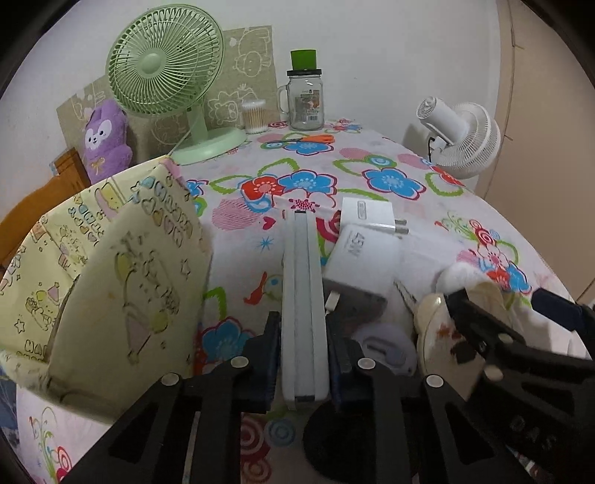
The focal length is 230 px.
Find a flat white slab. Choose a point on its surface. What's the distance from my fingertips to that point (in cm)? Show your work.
Where the fingertips would meet: pixel (299, 319), depth: about 13.1 cm
Flat white slab: pixel (302, 282), depth: about 11.5 cm
Forward = object depth - fingertip depth = 11.5 - 13.1 = -1.6 cm
Right of the fingertips: about 0.2 cm
Down from the fingertips: about -2.3 cm
Total distance = sqrt(forward^2 + right^2 + down^2) = sqrt((-1.6)^2 + 0.2^2 + (-2.3)^2) = 2.8 cm
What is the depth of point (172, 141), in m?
0.458
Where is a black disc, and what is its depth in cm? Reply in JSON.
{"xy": [335, 439], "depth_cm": 8.8}
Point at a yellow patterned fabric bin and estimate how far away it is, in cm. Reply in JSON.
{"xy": [112, 261], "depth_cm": 6.7}
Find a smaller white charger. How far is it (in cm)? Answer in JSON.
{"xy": [368, 217], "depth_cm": 17.7}
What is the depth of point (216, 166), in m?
0.339
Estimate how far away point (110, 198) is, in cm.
12.9
